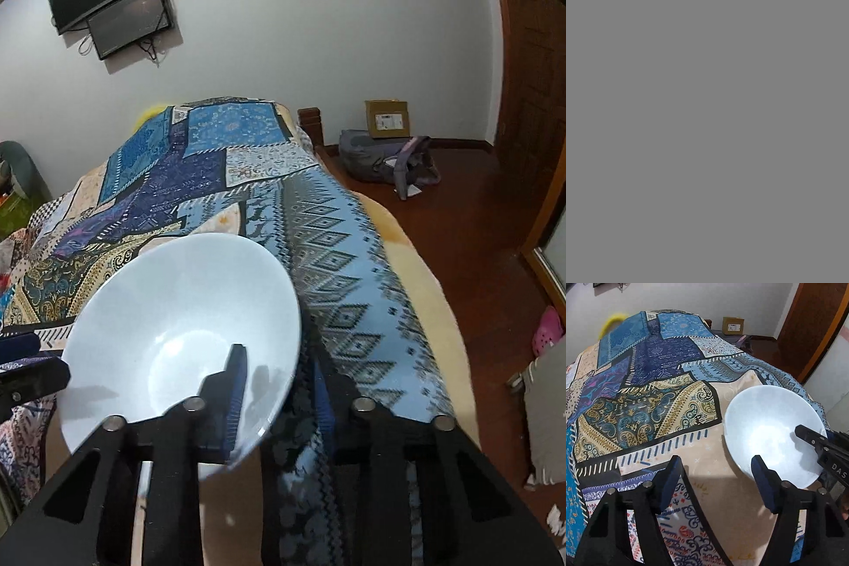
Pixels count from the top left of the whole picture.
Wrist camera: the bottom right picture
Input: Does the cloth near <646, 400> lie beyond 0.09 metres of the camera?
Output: yes
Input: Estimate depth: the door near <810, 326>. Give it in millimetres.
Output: About 961 millimetres.
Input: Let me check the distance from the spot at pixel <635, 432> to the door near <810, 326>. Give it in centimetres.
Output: Somewhere around 202.8 centimetres.
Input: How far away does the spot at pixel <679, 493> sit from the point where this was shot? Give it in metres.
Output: Somewhere near 0.136 metres.
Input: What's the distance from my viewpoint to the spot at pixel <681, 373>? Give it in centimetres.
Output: Around 28.3 centimetres.
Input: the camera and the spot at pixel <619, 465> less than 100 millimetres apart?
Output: no
